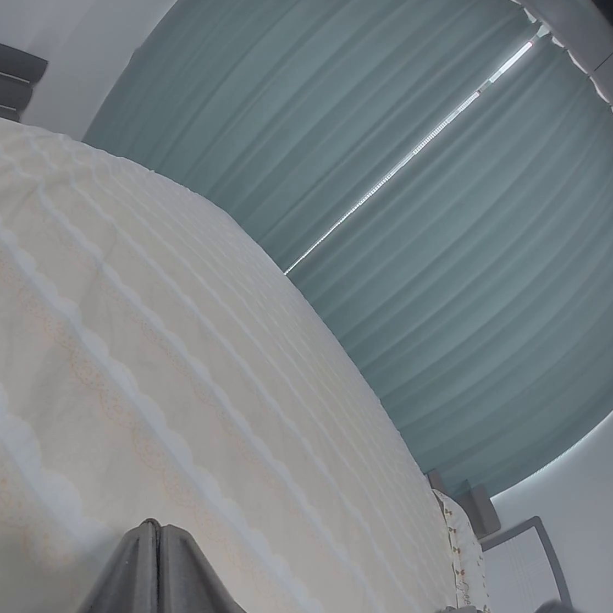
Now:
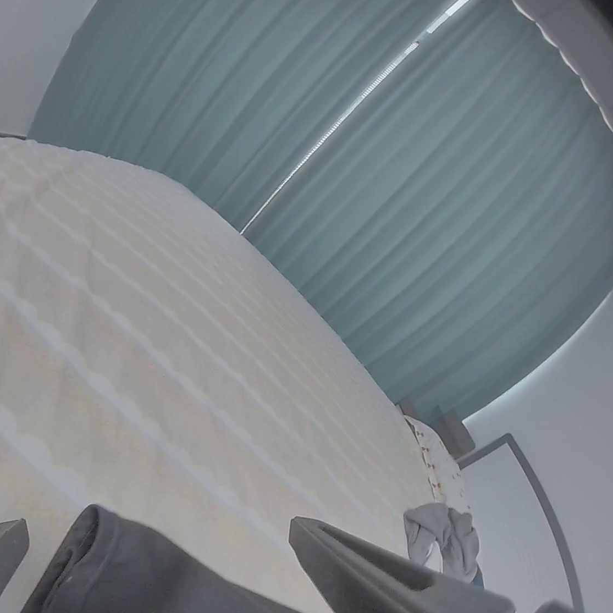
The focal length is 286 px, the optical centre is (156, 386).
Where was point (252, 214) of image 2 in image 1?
[298, 255]
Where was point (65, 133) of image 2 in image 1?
[114, 149]
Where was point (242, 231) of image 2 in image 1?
[286, 272]
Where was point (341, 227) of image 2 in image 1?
[390, 278]
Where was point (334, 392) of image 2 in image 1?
[378, 474]
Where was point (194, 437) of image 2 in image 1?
hidden
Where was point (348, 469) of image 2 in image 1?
[387, 580]
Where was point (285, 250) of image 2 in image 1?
[328, 296]
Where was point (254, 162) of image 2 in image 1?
[305, 199]
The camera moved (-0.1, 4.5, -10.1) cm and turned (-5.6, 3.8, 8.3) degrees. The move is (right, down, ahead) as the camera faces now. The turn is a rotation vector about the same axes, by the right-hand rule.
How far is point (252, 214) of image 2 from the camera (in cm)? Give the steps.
Same point in image 1: (298, 255)
Lens distortion: too large to triangulate
Depth ~ 121.4 cm
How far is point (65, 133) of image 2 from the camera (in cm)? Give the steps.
Same point in image 1: (114, 149)
Lens distortion: too large to triangulate
Depth ~ 143.5 cm
